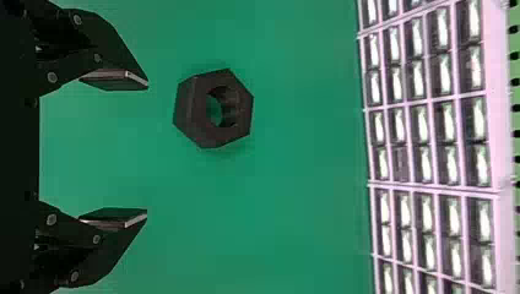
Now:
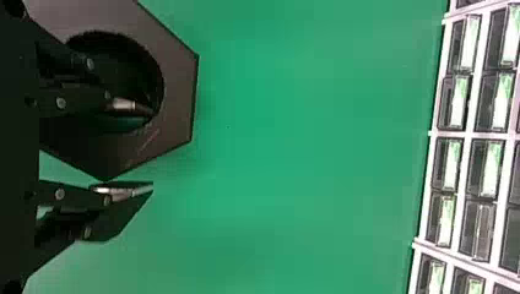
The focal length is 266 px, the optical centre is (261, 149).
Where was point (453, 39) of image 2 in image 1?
[365, 49]
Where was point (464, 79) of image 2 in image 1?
[375, 73]
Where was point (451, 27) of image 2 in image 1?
[363, 41]
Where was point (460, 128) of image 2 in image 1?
[379, 103]
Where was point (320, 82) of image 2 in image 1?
[291, 91]
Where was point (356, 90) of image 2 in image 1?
[312, 92]
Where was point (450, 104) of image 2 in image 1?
[372, 90]
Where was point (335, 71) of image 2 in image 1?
[298, 83]
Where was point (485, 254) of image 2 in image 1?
[407, 177]
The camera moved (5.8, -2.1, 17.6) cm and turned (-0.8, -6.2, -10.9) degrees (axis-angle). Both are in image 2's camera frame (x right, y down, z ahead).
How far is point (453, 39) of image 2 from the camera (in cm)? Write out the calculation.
Same point in image 1: (365, 49)
Lens distortion: small
Corrected for the turn = (365, 49) rotated by (0.8, 6.2, 10.9) degrees = (419, 65)
Shift in x = 419 − 453 = -34 px
Pixels from centre = 419 − 261 = 158 px
Depth = (focal length × move right − pixels from centre × move ahead) / shift = (266 × 5.8 − 158 × 17.6) / (-34) = (1542.8 − 2780.8) / (-34) = -1238 / (-34) = 36.4 cm
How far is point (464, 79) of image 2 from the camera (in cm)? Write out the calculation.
Same point in image 1: (375, 73)
Lens distortion: small
Corrected for the turn = (375, 73) rotated by (0.8, 6.2, 10.9) degrees = (425, 92)
Shift in x = 425 − 464 = -39 px
Pixels from centre = 425 − 261 = 164 px
Depth = (focal length × move right − pixels from centre × move ahead) / shift = (266 × 5.8 − 164 × 17.6) / (-39) = (1542.8 − 2886.4) / (-39) = -1343.6 / (-39) = 34.5 cm
